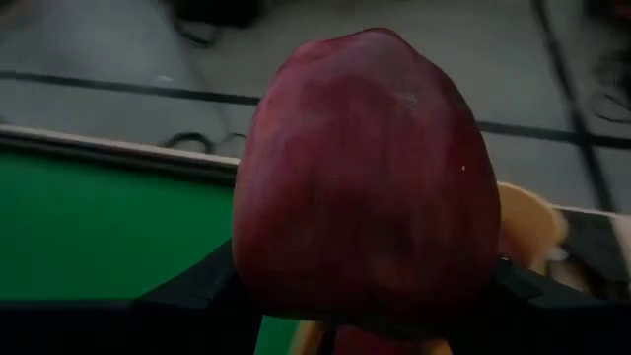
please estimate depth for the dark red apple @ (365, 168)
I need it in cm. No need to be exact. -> Maybe 6 cm.
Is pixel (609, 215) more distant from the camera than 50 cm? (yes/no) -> No.
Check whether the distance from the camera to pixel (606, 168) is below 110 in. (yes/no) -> Yes.
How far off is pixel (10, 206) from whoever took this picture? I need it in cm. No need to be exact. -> 34 cm from the camera.
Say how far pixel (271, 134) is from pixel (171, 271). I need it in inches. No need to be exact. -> It comes to 10 in.
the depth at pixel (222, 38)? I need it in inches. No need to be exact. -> Approximately 79 in.
